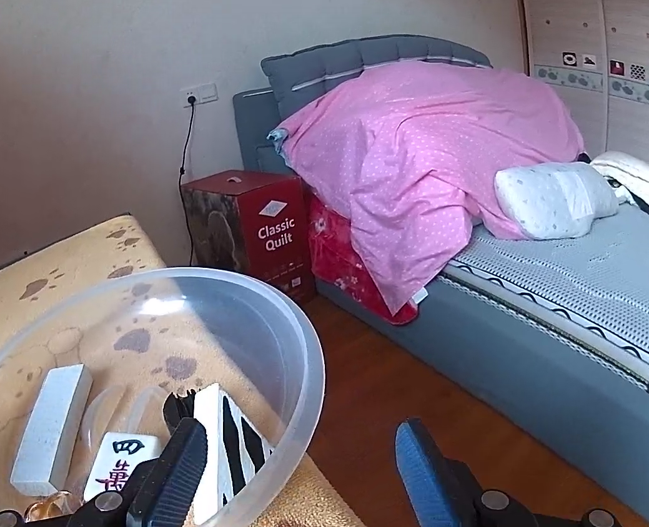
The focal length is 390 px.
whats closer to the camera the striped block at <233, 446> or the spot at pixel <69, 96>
the striped block at <233, 446>
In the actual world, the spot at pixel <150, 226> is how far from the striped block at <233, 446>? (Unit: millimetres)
1720 mm
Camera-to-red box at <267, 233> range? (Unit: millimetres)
1400 mm
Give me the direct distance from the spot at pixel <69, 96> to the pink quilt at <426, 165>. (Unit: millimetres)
1434 mm
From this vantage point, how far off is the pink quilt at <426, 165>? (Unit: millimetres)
1010 mm
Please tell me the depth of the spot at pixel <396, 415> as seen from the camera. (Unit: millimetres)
1019 mm
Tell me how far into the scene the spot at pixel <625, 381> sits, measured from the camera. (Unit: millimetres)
630 mm
